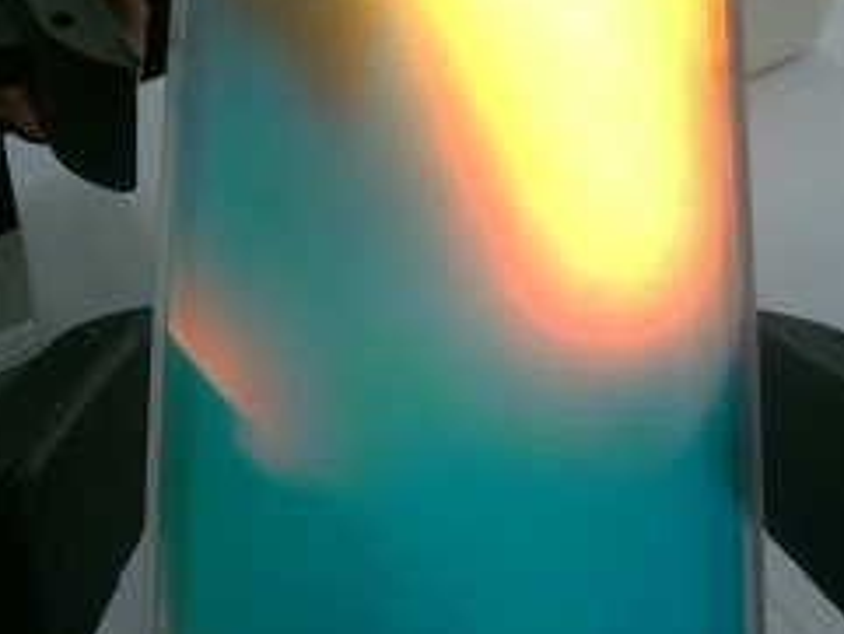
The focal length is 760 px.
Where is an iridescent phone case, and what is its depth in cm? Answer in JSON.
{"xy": [457, 523], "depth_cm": 7.7}
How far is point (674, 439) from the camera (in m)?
0.077
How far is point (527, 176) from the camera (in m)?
0.083
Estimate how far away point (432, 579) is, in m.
0.077
